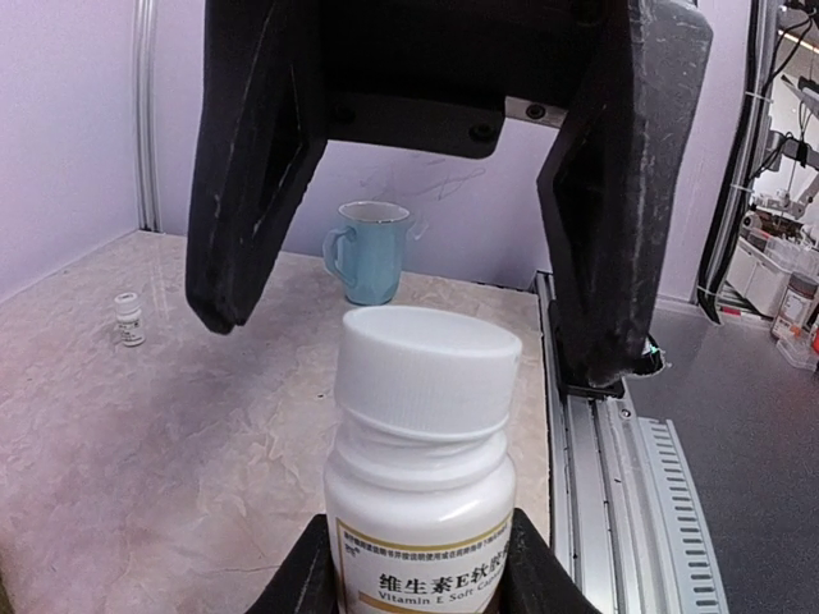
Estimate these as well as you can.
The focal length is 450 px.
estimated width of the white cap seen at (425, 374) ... 2.5cm.
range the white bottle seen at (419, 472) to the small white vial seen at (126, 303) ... 44.8cm.
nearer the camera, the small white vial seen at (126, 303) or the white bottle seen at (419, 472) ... The white bottle.
